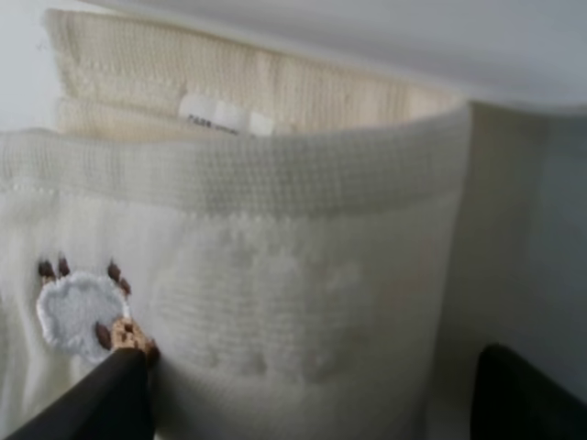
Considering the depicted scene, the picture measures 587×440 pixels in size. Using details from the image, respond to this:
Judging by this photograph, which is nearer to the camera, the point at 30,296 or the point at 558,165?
the point at 558,165

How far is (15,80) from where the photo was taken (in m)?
0.172

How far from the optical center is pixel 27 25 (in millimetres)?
166

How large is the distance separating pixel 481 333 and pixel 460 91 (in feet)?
0.160

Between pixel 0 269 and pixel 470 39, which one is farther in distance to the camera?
pixel 0 269

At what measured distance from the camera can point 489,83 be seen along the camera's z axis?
10.4cm

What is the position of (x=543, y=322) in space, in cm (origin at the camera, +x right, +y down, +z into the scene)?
(4.8, 2.0, 10.9)

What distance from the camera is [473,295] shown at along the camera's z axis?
0.114 meters

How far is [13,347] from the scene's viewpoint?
0.476 feet

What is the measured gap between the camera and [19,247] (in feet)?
0.456

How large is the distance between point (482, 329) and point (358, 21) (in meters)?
0.067

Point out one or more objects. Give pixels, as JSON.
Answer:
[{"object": "cream towel", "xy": [274, 276]}]

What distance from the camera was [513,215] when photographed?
0.108m

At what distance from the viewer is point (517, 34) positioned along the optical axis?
0.329 ft

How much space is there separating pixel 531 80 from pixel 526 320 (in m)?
0.046

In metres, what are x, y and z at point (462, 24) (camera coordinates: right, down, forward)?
(0.031, -0.036, 0.104)

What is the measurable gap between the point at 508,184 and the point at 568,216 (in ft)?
0.039
